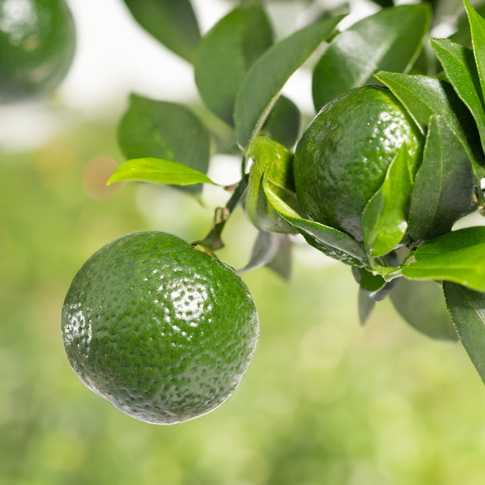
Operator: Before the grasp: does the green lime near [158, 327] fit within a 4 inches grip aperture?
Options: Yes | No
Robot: Yes
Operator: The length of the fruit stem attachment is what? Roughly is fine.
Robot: 1 inch
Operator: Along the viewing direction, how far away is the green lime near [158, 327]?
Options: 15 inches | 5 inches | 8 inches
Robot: 8 inches
